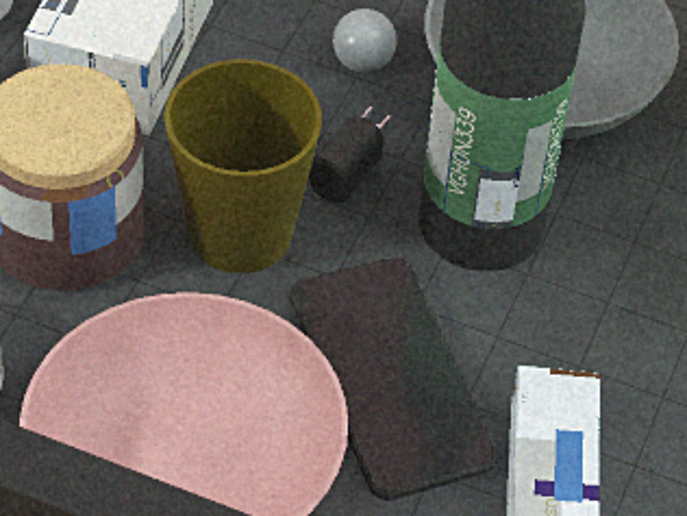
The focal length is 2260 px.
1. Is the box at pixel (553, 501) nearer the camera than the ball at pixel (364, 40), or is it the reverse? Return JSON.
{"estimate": "box"}
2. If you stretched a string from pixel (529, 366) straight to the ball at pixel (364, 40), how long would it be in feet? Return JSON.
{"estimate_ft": 0.9}
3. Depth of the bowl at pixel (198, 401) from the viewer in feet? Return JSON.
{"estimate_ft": 4.1}
